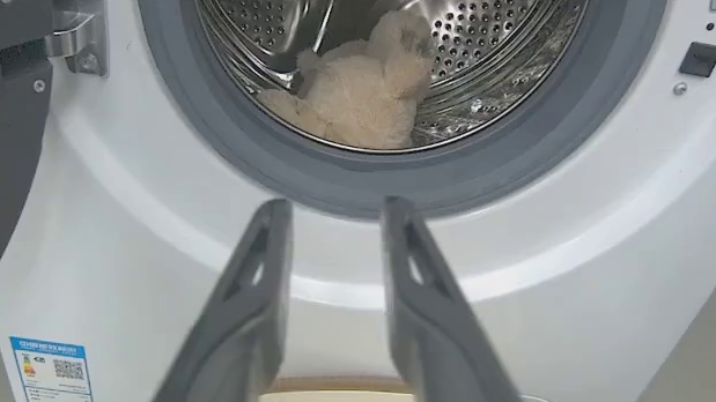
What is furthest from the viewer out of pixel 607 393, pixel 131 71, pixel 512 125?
pixel 607 393

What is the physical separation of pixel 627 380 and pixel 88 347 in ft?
1.643

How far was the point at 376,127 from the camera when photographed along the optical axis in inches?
20.83

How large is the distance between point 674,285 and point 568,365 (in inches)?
4.72

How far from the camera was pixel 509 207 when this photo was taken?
17.73 inches

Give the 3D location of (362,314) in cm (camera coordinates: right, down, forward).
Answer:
(0.2, 9.7, 48.7)

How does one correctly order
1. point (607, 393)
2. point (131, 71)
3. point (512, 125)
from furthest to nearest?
point (607, 393)
point (512, 125)
point (131, 71)

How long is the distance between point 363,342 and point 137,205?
22.5 centimetres

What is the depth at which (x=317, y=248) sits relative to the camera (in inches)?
18.61

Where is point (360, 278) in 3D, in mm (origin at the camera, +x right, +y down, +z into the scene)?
(0, 67, 488)

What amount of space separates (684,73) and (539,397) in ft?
1.067

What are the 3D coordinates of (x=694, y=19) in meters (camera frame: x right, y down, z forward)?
(0.219, -0.119, 0.364)

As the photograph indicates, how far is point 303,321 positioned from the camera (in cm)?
49.1

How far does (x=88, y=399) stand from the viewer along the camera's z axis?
562 millimetres

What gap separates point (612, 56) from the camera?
0.378 m

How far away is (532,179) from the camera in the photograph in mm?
433

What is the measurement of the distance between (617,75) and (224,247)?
324 mm

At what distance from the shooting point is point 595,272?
45.9cm

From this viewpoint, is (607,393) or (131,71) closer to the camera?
(131,71)

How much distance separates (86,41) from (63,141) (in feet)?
0.257

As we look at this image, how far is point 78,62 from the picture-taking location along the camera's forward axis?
38.2 centimetres

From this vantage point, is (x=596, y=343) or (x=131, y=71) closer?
(x=131, y=71)
